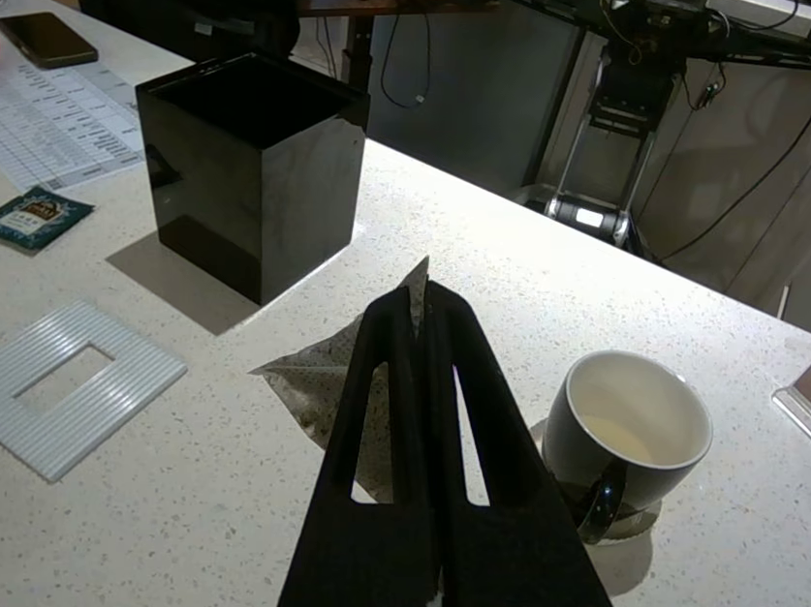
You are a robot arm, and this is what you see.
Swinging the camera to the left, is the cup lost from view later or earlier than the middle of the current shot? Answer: Earlier
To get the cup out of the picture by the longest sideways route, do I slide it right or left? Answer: Left
